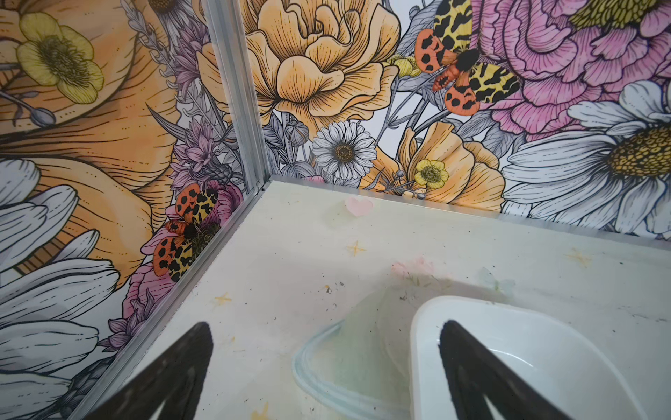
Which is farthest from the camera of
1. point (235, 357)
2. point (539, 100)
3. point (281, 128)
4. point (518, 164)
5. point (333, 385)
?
point (281, 128)

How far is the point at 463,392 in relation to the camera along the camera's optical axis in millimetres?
82

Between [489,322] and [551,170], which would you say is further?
[551,170]

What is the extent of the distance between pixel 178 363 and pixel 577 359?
0.313m

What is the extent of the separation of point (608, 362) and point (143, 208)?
1.625 feet

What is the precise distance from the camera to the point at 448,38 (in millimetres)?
320

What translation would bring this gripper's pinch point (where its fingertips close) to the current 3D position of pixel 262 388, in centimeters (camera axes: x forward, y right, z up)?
(14.4, -6.5, -12.5)

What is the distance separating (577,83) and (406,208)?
269mm

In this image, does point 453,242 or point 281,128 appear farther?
point 281,128

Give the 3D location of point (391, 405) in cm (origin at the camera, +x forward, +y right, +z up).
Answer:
(22.6, 6.1, -18.2)

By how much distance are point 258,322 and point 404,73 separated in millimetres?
384

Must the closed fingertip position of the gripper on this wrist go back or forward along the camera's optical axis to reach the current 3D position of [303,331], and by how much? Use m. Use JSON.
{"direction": "forward", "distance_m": 0.184}

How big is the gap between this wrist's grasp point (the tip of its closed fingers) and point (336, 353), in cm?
19.7

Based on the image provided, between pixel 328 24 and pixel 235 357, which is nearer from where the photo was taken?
pixel 235 357

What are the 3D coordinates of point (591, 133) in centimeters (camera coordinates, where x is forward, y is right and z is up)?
(33.4, 37.5, 9.0)

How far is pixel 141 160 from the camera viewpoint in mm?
293

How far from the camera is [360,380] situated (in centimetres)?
24.1

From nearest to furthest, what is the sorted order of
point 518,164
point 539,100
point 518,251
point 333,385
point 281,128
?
point 333,385
point 539,100
point 518,251
point 518,164
point 281,128

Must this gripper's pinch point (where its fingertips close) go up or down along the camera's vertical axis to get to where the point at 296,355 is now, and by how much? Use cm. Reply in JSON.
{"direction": "down", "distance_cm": 10.7}

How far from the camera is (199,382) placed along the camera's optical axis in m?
0.087

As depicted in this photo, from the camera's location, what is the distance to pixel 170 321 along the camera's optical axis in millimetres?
289

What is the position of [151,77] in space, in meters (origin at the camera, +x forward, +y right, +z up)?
(0.288, -0.215, 0.142)

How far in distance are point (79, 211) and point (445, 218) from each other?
492 millimetres

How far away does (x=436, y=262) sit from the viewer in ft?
1.132

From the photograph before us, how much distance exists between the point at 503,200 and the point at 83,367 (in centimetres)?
64.5

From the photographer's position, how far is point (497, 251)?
14.09 inches

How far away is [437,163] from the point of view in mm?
425
